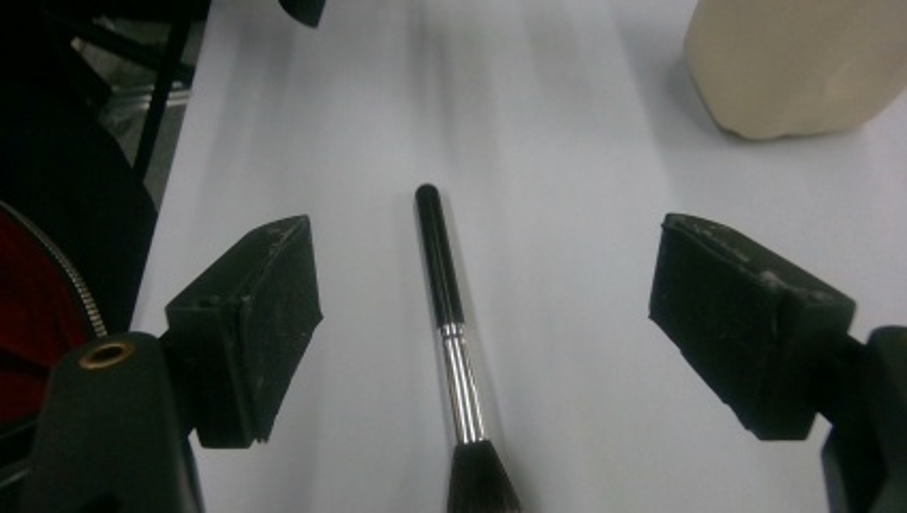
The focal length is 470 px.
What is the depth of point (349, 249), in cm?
21.9
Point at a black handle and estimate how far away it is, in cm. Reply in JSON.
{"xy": [439, 261], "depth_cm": 20.3}
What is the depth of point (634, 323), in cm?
19.3
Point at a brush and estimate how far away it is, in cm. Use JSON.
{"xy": [478, 484], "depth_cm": 15.3}
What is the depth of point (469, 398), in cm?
17.8
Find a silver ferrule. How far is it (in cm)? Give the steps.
Position in the image: (460, 381)
Endpoints: (449, 326), (472, 441)
Apparent size = √((472 - 449)² + (441 - 326)²) = 117 px
True size ≈ 4.5 cm
Distance from the camera = focal length · true size / apparent size = 470 · 4.5 / 117 = 18.1 cm
